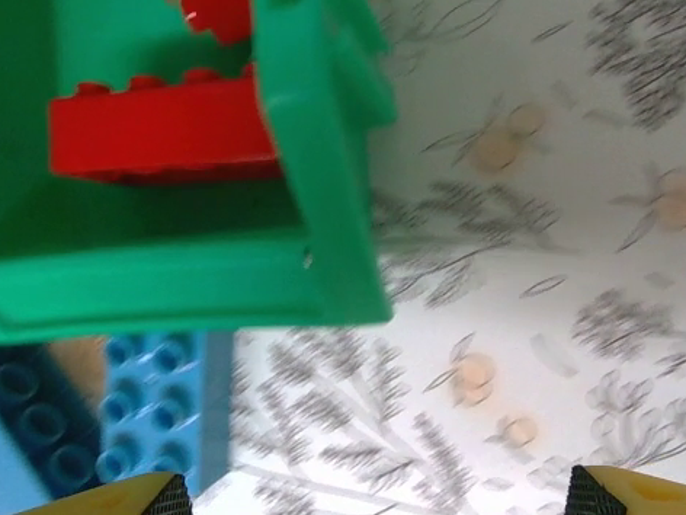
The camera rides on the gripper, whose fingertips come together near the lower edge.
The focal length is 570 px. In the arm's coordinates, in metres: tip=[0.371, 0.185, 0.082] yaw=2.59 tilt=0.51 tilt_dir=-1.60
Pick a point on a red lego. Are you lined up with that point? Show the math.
Red lego: pixel (198, 130)
Spot straight below the gripper: (440, 405)
Gap right in the picture: about -0.051 m
Gap up in the picture: about 0.072 m
Picture right, in the arm's axes = (cos(yaw), sin(yaw)) = (cos(2.59), sin(2.59)) = (-0.852, 0.524)
Picture up, in the arm's axes = (-sin(yaw), cos(yaw)) = (-0.524, -0.852)
Move = gap right * picture right + gap up * picture up = -0.051 * (-0.852, 0.524) + 0.072 * (-0.524, -0.852) = (0.006, -0.088) m
Target = tip + move = (0.371, 0.185) + (0.006, -0.088) = (0.377, 0.097) m
Distance to move = sqrt(0.006^2 + (-0.088)^2) = 0.088 m
Lined up (within 0.02 m)? 0.088 >= 0.02, so no
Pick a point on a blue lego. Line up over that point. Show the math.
Blue lego: pixel (169, 380)
Spot straight below the gripper: (440, 405)
Gap right in the picture: about -0.073 m
Gap up in the picture: about 0.008 m
Picture right, in the arm's axes = (cos(yaw), sin(yaw)) = (cos(2.59), sin(2.59)) = (-0.852, 0.524)
Picture up, in the arm's axes = (-sin(yaw), cos(yaw)) = (-0.524, -0.852)
Move = gap right * picture right + gap up * picture up = -0.073 * (-0.852, 0.524) + 0.008 * (-0.524, -0.852) = (0.058, -0.045) m
Target = tip + move = (0.371, 0.185) + (0.058, -0.045) = (0.429, 0.140) m
Distance to move = sqrt(0.058^2 + (-0.045)^2) = 0.073 m
Lined up before the move (within 0.02 m)? 0.073 >= 0.02, so no
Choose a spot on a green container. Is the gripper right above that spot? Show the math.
Green container: pixel (114, 271)
Spot straight below the gripper: (440, 405)
Gap right in the picture: about -0.068 m
Gap up in the picture: about 0.038 m
Picture right, in the arm's axes = (cos(yaw), sin(yaw)) = (cos(2.59), sin(2.59)) = (-0.852, 0.524)
Picture up, in the arm's axes = (-sin(yaw), cos(yaw)) = (-0.524, -0.852)
Move = gap right * picture right + gap up * picture up = -0.068 * (-0.852, 0.524) + 0.038 * (-0.524, -0.852) = (0.038, -0.068) m
Target = tip + move = (0.371, 0.185) + (0.038, -0.068) = (0.409, 0.117) m
Distance to move = sqrt(0.038^2 + (-0.068)^2) = 0.078 m
Lined up (within 0.02 m)? 0.078 >= 0.02, so no
